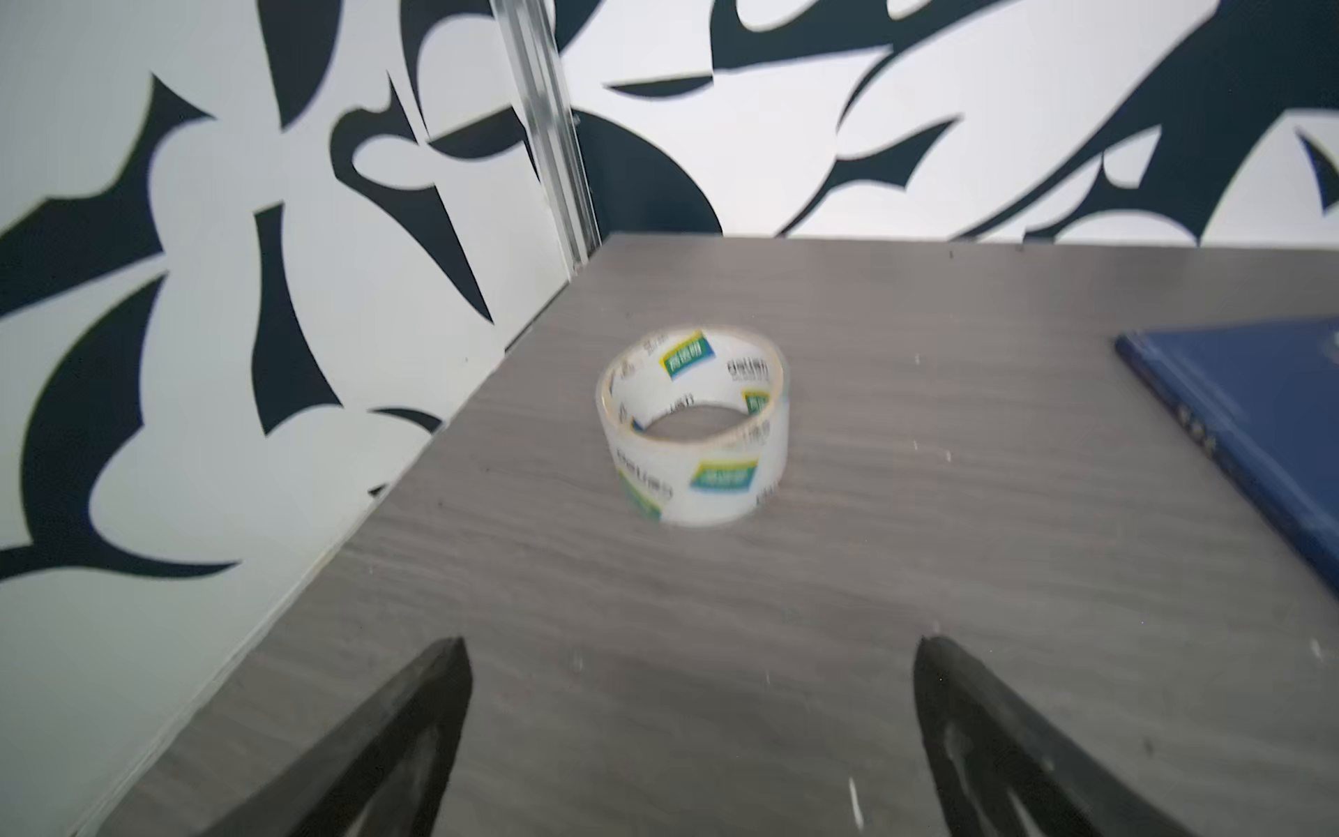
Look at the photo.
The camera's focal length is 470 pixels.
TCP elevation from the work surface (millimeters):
83
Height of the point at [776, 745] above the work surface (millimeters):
0
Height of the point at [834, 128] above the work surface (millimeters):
73
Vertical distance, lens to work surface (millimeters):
183
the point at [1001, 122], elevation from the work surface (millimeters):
70
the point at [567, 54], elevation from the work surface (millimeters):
139
